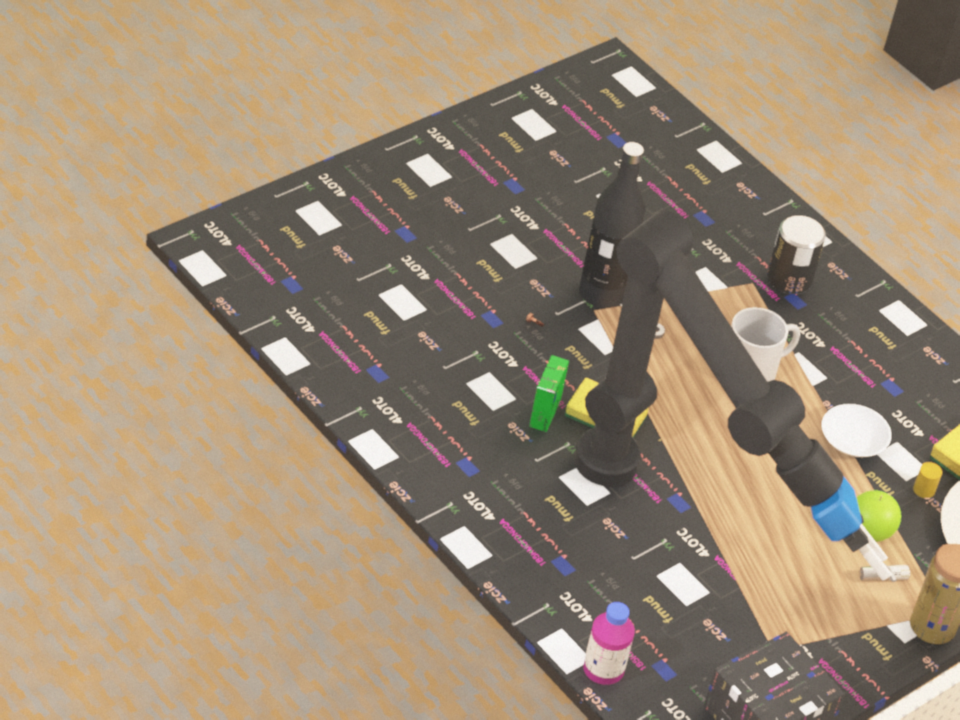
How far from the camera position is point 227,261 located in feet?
13.97

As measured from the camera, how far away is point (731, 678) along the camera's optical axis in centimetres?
369.3

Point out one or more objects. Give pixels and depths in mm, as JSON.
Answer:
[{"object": "can", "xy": [796, 254], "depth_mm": 4298}, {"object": "bottle", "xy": [609, 645], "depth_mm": 3707}]

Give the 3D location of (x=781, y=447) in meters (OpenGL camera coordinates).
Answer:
(0.405, -0.118, -3.663)

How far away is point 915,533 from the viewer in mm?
4036

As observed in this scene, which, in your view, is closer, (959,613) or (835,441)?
(959,613)

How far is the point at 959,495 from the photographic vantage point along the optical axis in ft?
13.38

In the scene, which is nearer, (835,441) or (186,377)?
(835,441)

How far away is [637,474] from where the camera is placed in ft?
13.29

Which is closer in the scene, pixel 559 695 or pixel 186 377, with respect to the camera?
pixel 559 695

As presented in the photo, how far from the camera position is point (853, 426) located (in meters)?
4.17

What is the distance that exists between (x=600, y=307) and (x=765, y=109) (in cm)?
172.4

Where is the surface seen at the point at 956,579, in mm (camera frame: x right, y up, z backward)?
(662, -305, -3785)

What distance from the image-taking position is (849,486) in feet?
12.31

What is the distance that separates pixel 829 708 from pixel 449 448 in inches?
27.93

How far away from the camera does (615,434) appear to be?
3969mm

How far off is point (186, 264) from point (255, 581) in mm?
785

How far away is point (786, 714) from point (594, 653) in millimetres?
275
